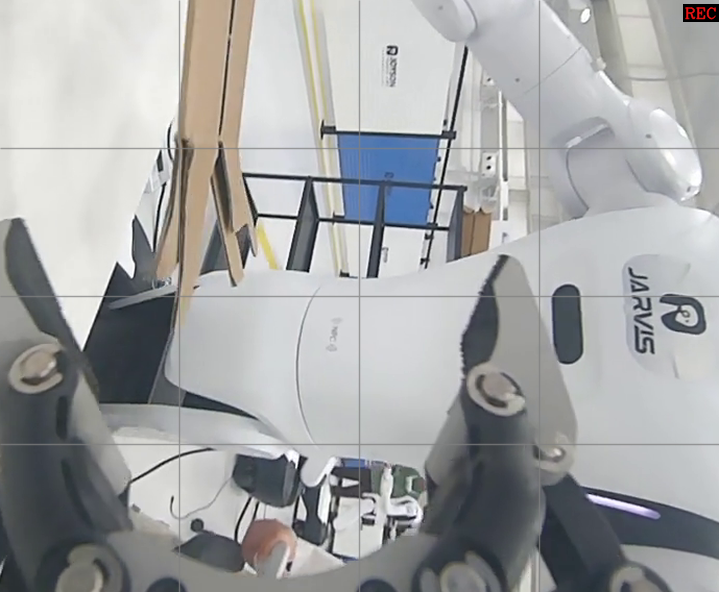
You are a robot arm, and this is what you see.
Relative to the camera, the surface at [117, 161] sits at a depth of 42.8 cm.
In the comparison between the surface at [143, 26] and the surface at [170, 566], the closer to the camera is the surface at [170, 566].
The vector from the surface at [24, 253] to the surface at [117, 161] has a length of 38.9 cm.
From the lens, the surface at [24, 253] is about 9.2 cm away.
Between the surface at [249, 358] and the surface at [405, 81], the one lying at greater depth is the surface at [405, 81].
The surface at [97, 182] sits 39.9 cm from the camera.
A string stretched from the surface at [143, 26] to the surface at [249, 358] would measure 36.5 cm.
